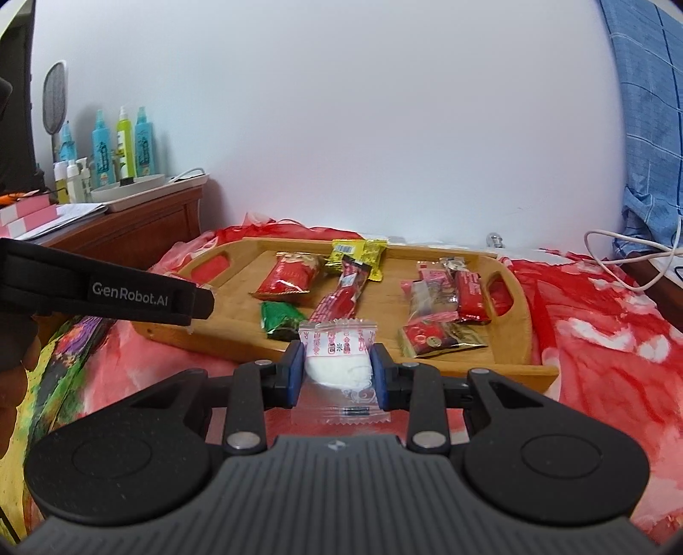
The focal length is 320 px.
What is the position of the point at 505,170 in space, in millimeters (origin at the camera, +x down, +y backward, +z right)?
(-203, -545, 330)

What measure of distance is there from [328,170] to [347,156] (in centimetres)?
5.1

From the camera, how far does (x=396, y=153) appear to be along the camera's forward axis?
0.59 metres

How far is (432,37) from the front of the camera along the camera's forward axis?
0.47 meters

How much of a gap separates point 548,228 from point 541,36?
41.1 cm

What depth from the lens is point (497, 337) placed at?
0.811 ft

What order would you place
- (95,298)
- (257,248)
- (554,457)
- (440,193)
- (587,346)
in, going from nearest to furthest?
(554,457) → (95,298) → (587,346) → (257,248) → (440,193)

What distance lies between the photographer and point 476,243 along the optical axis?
617 millimetres

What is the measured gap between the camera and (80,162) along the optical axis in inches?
19.11

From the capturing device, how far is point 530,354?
20.5 centimetres

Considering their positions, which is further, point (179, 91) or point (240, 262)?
point (179, 91)

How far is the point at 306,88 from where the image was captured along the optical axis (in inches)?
22.81

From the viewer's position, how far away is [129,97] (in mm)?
678

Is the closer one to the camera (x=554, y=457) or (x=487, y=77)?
(x=554, y=457)

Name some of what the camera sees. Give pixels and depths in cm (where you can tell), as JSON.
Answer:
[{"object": "red packet", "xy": [290, 275], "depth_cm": 31.9}, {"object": "wooden tray", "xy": [239, 333]}, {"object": "green packet", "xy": [280, 318], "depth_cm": 25.9}, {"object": "yellow packet", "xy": [358, 252], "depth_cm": 40.8}, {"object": "long red stick pack", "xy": [341, 294], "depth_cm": 30.5}, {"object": "wooden nightstand", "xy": [141, 230], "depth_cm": 50.0}]

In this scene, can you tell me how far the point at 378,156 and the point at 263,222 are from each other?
294 mm

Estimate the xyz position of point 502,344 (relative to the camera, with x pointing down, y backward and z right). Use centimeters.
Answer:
(5.9, -23.6, 13.6)

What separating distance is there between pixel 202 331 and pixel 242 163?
0.54 m
